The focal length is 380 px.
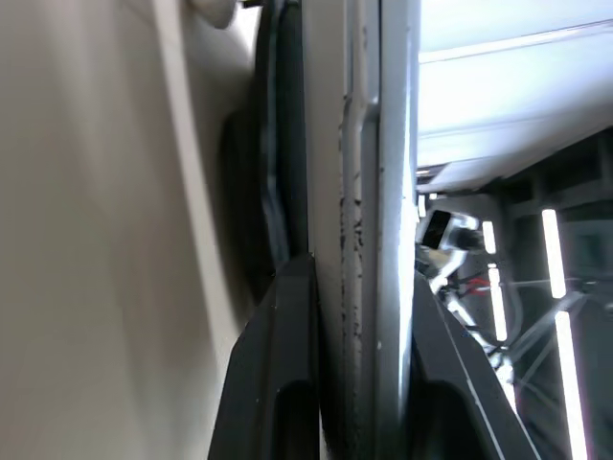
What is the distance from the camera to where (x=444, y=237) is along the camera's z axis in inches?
14.47

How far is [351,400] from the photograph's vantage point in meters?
0.061

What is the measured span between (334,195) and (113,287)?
93mm

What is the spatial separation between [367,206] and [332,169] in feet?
0.036

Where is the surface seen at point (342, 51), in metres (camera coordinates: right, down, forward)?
(0.006, -0.028, 0.059)

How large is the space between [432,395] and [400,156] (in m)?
0.037

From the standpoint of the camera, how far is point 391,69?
0.183 feet

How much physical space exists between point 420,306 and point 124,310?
9.8 cm

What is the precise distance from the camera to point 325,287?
68 millimetres

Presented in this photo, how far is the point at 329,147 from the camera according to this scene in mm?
66

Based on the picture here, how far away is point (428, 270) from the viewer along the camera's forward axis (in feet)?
1.171

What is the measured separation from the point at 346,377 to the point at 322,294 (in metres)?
0.015

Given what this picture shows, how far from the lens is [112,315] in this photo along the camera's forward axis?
0.119 meters

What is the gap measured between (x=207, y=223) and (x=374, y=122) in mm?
150

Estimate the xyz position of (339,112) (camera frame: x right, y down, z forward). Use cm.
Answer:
(0.5, -1.9, 6.0)

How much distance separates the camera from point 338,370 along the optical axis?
63 millimetres

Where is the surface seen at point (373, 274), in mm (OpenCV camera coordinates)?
(10, 7, 57)

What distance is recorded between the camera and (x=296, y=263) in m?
0.081
